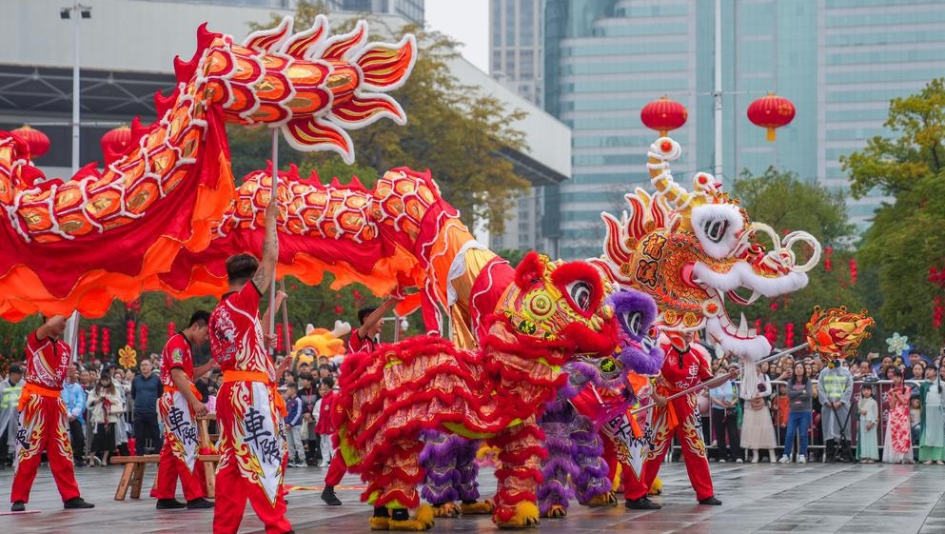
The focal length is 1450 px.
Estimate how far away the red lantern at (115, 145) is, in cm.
1086.7
